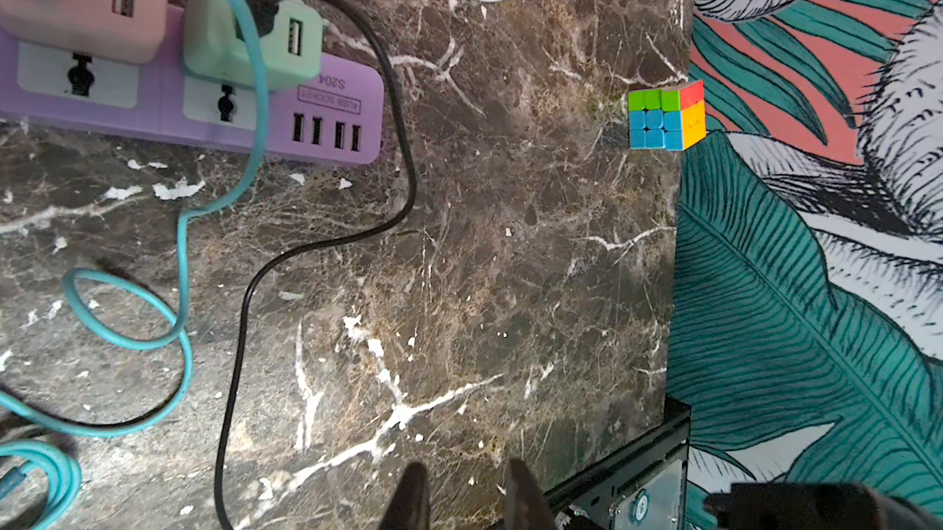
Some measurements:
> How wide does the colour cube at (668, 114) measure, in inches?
2.9 inches.
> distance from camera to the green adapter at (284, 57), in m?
0.167 metres.
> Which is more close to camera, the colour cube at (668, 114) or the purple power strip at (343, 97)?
The purple power strip.
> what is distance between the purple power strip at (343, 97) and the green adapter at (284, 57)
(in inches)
2.6 inches.
